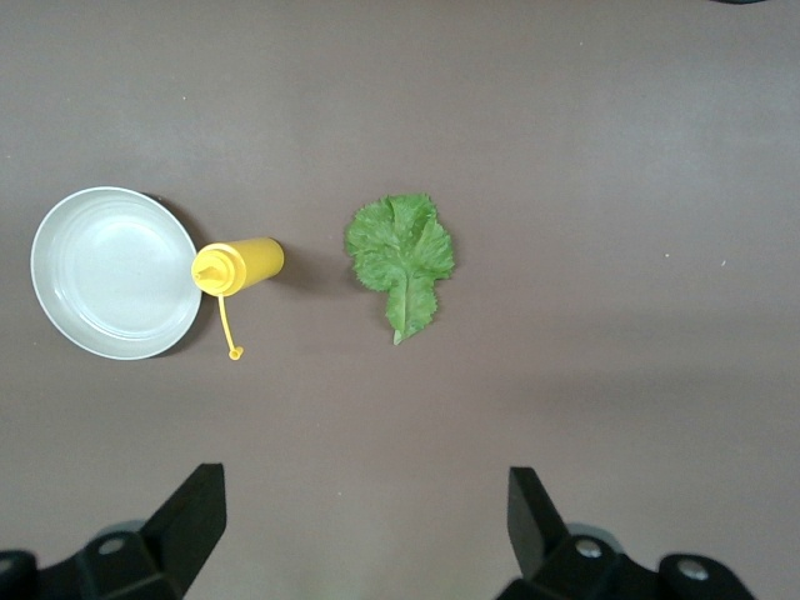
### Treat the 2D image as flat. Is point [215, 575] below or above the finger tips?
Point [215, 575] appears below the finger tips in the 2D image.

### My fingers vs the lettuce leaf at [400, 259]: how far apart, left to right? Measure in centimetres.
Just about 1.2 centimeters right.

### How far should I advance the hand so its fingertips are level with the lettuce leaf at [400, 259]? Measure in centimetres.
38.6 centimeters along the approach axis.

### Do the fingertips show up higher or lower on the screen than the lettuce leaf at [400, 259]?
The fingertips are lower in the picture.

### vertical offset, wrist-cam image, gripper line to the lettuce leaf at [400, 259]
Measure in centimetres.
I'd say 6.3 centimeters up.

